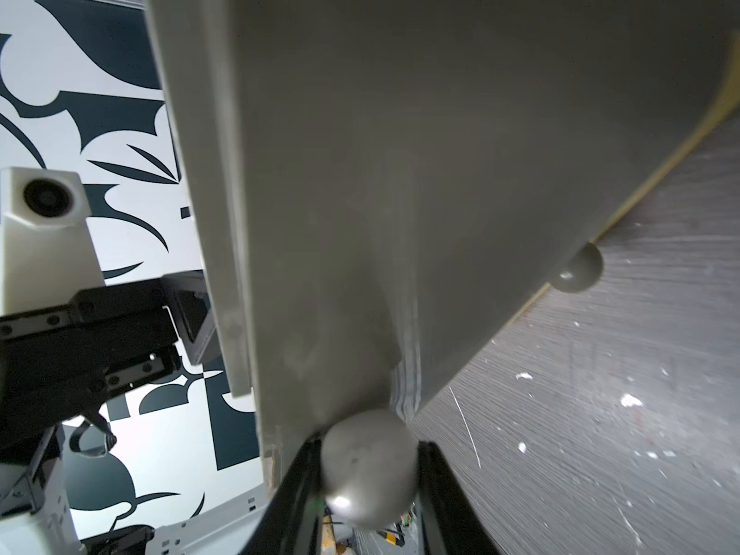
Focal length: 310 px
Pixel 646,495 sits 0.181 meters from the camera.
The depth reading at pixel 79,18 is 0.546 meters.
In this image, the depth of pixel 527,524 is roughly 0.271 meters.
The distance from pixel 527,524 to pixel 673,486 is 0.144 meters.
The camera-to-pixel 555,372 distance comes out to 0.228 meters.
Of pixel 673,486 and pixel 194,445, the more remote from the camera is pixel 194,445.
